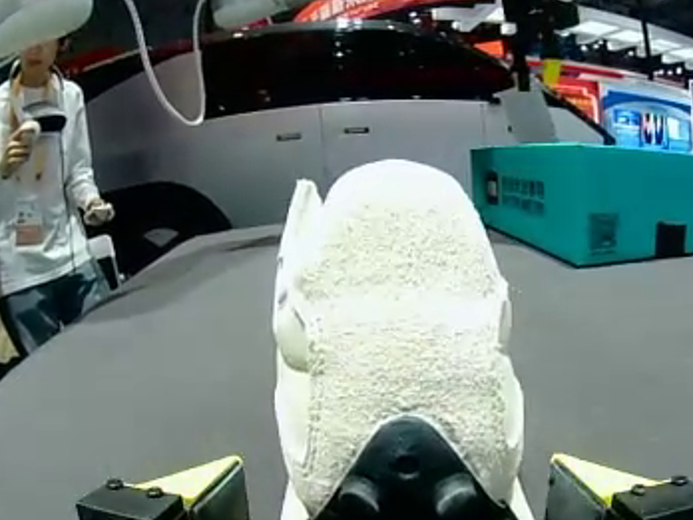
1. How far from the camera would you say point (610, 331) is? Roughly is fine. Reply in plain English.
Depth: 27 centimetres.
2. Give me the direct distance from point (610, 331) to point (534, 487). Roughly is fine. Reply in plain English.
18 centimetres
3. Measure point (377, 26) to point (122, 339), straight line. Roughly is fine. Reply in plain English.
Somewhere around 262 centimetres.
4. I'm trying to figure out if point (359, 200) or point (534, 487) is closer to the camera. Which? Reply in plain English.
Point (359, 200) is closest.
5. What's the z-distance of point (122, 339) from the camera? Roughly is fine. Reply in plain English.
Its depth is about 37 centimetres.
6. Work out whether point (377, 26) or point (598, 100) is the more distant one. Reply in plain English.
It would be point (598, 100).
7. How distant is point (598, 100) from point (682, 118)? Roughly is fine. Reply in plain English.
Roughly 168 centimetres in a straight line.
